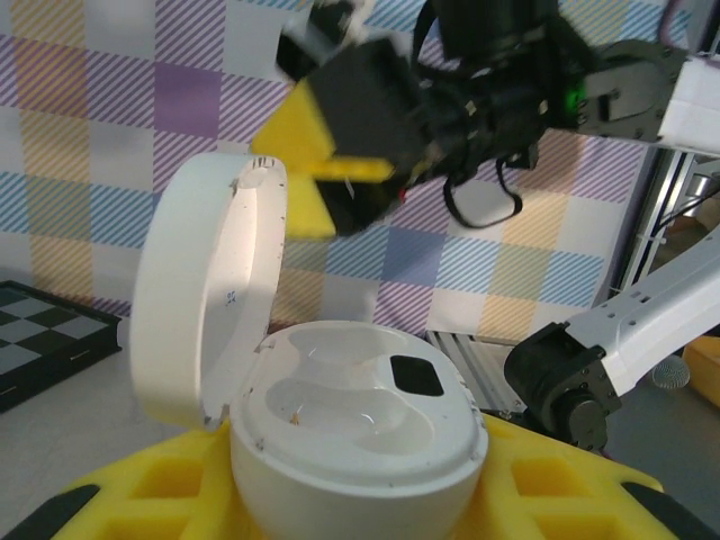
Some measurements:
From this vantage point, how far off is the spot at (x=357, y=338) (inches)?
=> approx. 3.4 in
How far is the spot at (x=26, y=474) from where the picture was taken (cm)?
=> approx. 34.9 cm
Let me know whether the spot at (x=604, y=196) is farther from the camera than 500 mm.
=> yes
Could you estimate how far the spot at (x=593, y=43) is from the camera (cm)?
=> approx. 61.0 cm
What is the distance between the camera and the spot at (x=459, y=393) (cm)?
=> approx. 7.3 cm
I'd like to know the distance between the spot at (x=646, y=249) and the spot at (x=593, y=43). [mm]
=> approx. 319 mm
